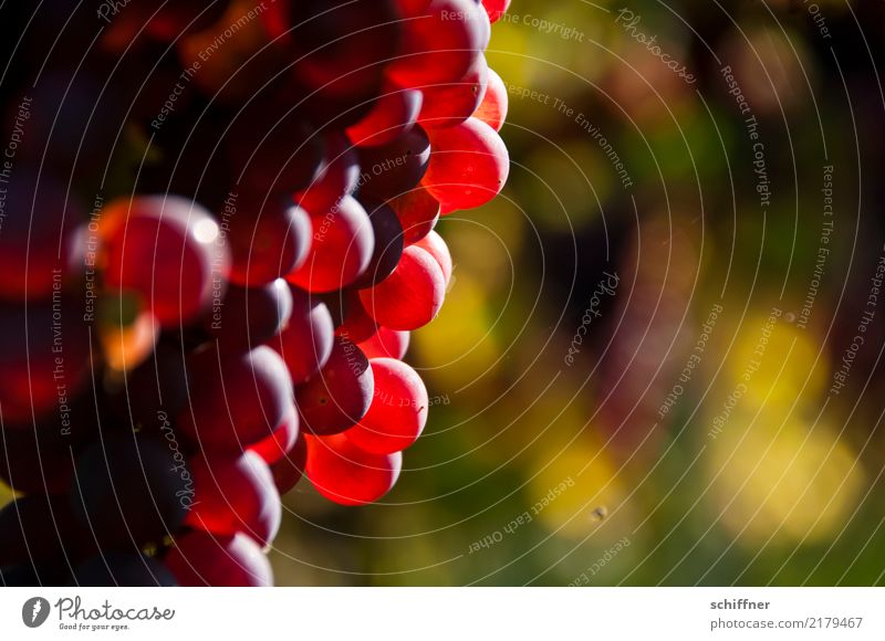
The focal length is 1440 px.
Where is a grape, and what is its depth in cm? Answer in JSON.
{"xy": [168, 256], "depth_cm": 16.3}
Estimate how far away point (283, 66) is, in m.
0.172
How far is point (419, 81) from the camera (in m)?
0.183
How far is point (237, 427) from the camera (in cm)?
17.1
